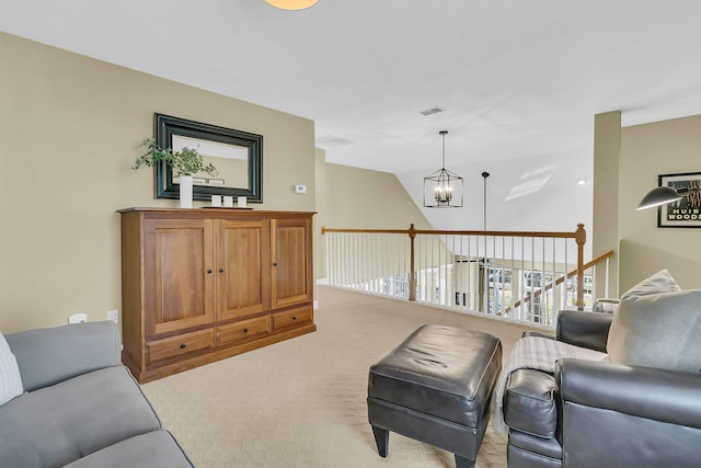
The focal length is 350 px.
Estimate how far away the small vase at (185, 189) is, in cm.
282.8
